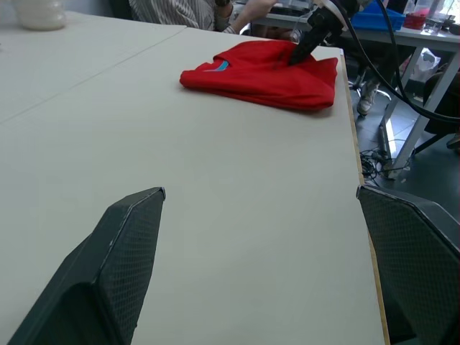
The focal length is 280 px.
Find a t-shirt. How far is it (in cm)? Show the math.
Position in the image: (253, 72)
Endpoints: (212, 62), (334, 83)
Span in the image = sqrt((334 - 212)^2 + (83 - 62)^2) = 124 px
True span ≈ 22.0 cm
Depth = focal length * true span / span in the image = 280 * 22.0 / 124 = 49.7 cm
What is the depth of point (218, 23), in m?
1.036
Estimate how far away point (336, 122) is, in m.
0.379
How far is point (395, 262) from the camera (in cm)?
7.8
